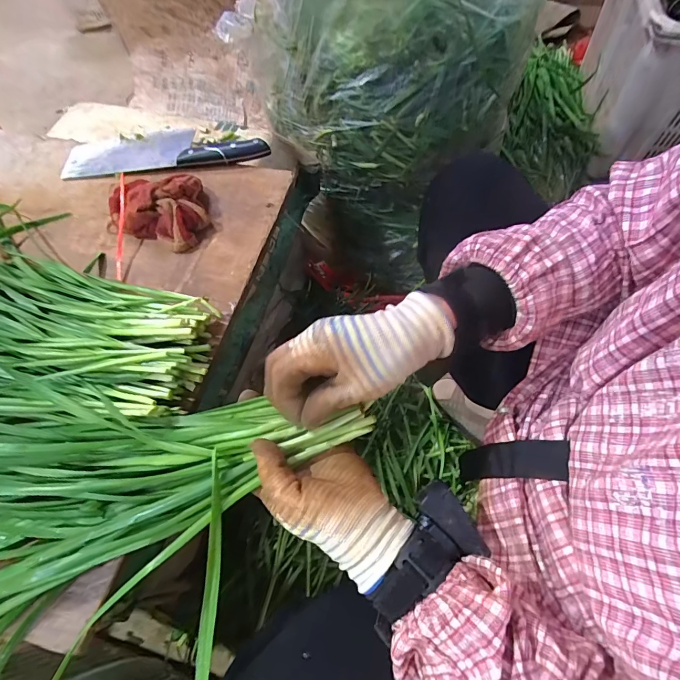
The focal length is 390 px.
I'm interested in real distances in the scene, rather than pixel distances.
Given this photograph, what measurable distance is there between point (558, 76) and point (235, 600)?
140.4 cm

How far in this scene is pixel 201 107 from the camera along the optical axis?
1.182 metres

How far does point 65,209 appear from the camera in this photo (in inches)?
20.93

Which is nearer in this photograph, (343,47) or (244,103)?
(343,47)

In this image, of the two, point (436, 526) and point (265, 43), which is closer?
point (436, 526)

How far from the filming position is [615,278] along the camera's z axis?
0.995 ft

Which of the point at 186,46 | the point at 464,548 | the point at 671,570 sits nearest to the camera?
the point at 671,570

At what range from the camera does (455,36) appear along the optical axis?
1.774 feet

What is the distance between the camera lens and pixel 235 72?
3.643 feet

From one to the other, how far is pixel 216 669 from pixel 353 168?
2.754 feet

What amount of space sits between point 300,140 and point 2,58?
5.077 feet

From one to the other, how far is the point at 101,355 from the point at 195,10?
113.3cm

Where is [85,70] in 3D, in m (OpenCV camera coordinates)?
(-0.898, -0.958, 1.415)

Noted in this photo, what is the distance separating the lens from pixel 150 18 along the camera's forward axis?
1.130 m

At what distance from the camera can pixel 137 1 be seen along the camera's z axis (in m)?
1.103

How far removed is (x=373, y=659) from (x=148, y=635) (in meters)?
0.517

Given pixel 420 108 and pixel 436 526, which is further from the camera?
pixel 420 108

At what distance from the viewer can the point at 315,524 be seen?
28.0cm

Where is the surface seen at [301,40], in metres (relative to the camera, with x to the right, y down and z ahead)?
(-0.054, -0.437, 0.562)

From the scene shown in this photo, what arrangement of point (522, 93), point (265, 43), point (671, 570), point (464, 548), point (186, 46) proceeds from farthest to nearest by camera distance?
point (186, 46) > point (522, 93) > point (265, 43) > point (464, 548) > point (671, 570)

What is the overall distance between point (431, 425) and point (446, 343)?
1.373 ft

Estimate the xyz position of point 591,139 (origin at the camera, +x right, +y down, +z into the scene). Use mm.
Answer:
(595, -471, 872)

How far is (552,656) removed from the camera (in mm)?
237
